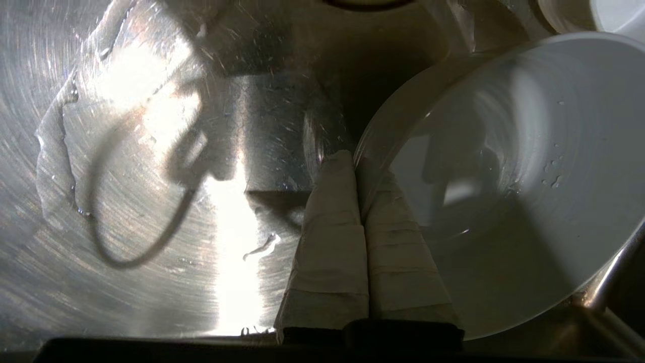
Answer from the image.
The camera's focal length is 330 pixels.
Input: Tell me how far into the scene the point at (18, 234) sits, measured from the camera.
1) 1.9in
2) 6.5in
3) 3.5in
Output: 2) 6.5in
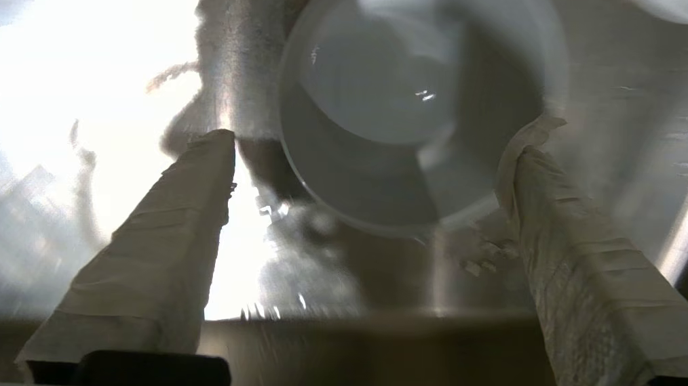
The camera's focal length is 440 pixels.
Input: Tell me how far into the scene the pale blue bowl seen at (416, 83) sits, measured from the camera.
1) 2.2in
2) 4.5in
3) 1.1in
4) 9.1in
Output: 4) 9.1in
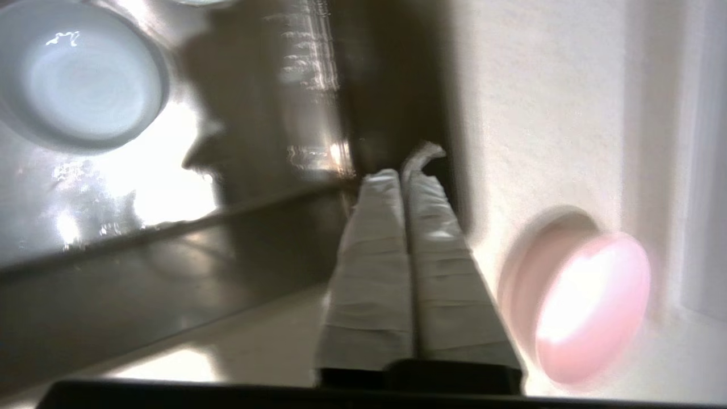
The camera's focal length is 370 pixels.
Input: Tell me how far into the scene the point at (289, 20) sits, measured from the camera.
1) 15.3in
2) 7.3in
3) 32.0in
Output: 1) 15.3in
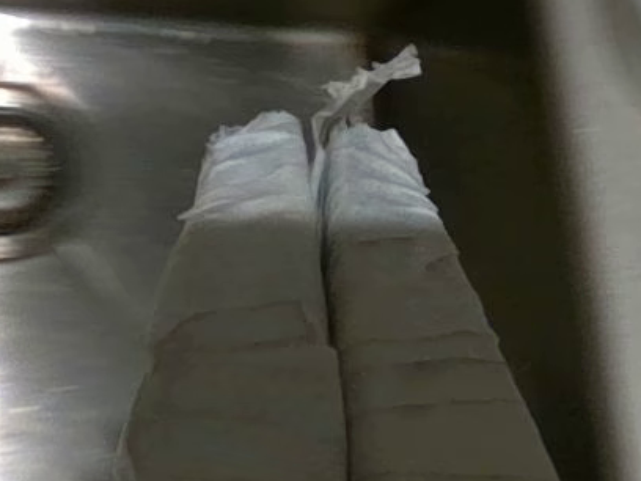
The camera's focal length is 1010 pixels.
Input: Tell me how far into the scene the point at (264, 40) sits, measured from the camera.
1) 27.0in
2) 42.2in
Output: 1) 27.0in
